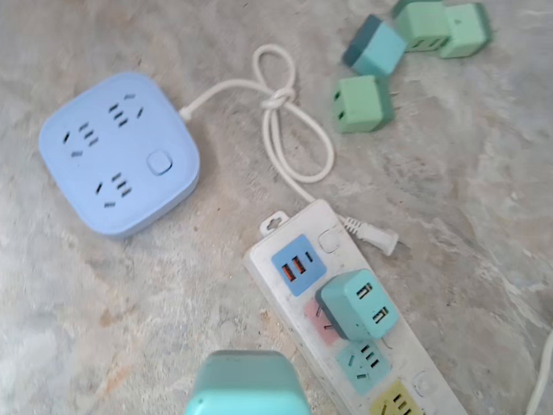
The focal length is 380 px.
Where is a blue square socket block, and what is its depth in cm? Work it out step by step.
Position in the image: (115, 142)
Edges: (80, 95), (162, 214)
Span in pixels = sqrt((162 - 80)^2 + (214 - 95)^2) = 145 px
Physical span: about 10.4 cm
Distance from the camera = focal length * physical span / span in pixels = 380 * 10.4 / 145 = 27.3 cm
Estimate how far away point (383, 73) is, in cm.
36.3
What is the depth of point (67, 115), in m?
0.282
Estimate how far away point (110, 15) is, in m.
0.343
